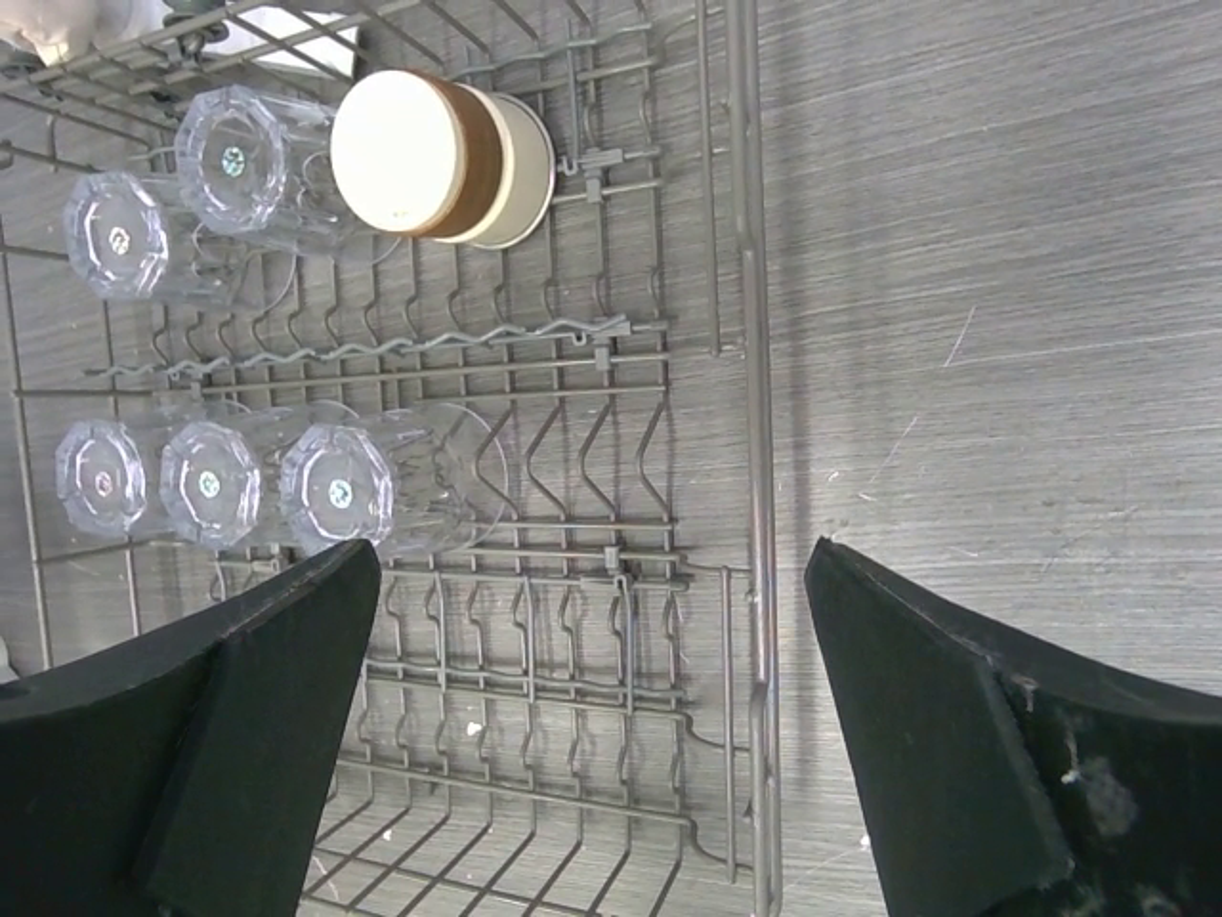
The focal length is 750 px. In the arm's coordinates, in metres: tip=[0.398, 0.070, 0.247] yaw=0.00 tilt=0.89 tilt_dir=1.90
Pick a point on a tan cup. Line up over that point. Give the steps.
Tan cup: pixel (411, 153)
Spot straight below the gripper: (771, 481)
Error right in the picture ≈ -0.136 m
Error up in the picture ≈ 0.141 m
Picture right, in the arm's axes = (cos(yaw), sin(yaw)) = (cos(0.00), sin(0.00)) = (1.000, 0.000)
Picture up, in the arm's axes = (-sin(yaw), cos(yaw)) = (0.000, 1.000)
Move = error right × picture right + error up × picture up = -0.136 × (1.000, 0.000) + 0.141 × (0.000, 1.000) = (-0.136, 0.141) m
Goal = tip + move = (0.398, 0.070) + (-0.136, 0.141) = (0.262, 0.211) m
Length of the move = √((-0.136)² + 0.141²) = 0.196 m
Lined up already (within 0.02 m)? 0.196 ≥ 0.02, so no
